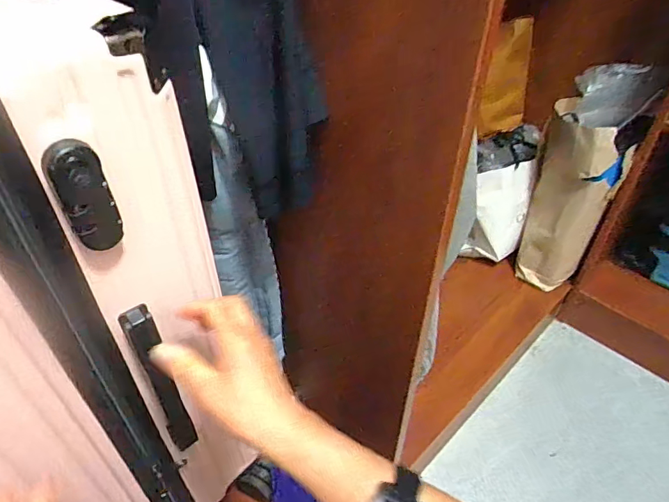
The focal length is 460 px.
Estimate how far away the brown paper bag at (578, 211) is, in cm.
101.4
